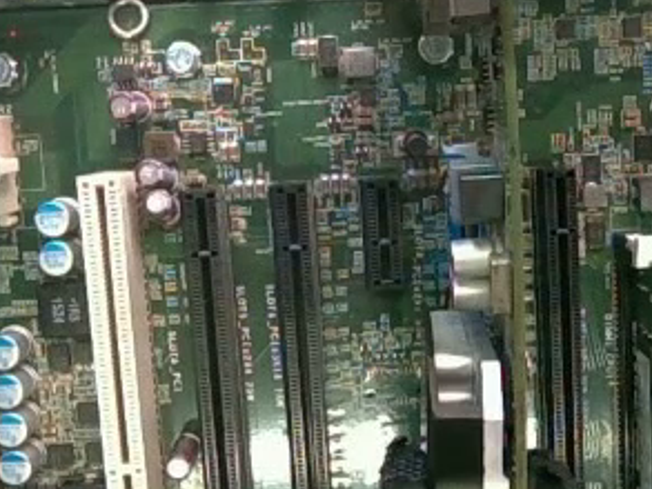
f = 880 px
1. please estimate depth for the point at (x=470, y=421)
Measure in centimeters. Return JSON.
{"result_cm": 13.1}
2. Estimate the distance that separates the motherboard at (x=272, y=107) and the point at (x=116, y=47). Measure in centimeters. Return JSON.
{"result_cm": 3.8}
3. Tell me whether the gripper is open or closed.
I can't tell, because no gripper fingers can be clearly made out in the photo.
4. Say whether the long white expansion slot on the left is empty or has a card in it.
The white slot is empty.
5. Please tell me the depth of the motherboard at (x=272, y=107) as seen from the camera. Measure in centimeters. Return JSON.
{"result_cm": 20.6}
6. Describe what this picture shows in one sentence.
It shows a close-up of a green computer motherboard with one white and several black expansion slots, surrounded by capacitors and other small components.
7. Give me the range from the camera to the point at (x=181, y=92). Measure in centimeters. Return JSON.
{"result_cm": 20.7}
